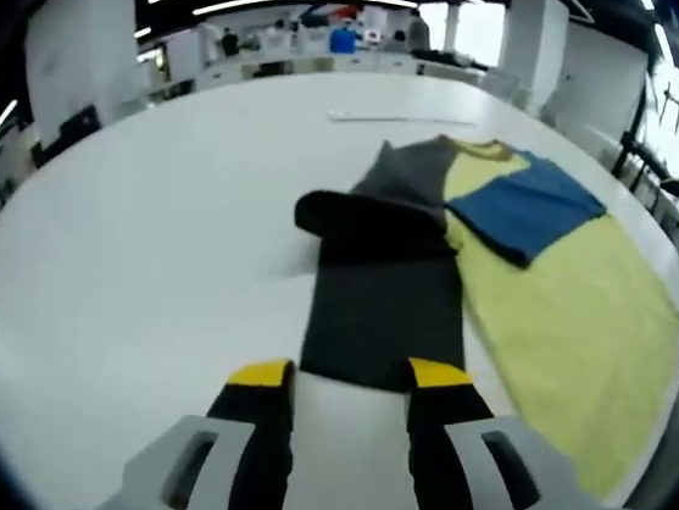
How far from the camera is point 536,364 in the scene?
0.365ft

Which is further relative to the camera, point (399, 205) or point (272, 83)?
point (272, 83)

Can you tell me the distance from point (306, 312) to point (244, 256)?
0.064m

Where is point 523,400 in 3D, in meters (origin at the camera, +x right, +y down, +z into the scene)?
(0.100, 0.080, 0.098)

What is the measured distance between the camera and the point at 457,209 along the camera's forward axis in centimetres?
20.1

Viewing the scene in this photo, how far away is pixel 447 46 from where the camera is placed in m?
3.632

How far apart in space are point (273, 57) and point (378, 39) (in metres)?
3.619

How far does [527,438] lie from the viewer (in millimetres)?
45

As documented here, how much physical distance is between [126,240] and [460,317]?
0.920 feet

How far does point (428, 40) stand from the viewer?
2.963 metres

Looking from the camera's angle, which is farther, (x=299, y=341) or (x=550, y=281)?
(x=550, y=281)

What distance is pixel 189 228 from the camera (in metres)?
0.193

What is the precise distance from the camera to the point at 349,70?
1785mm

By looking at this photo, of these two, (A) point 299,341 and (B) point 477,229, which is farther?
(B) point 477,229

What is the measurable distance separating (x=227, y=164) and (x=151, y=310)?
19.4 cm

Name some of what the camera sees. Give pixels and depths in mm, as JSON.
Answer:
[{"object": "dark sleeve", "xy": [382, 306], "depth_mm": 144}]

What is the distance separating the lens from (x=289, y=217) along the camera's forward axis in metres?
0.200

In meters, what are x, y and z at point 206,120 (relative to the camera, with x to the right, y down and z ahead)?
(-0.265, -0.265, 0.415)
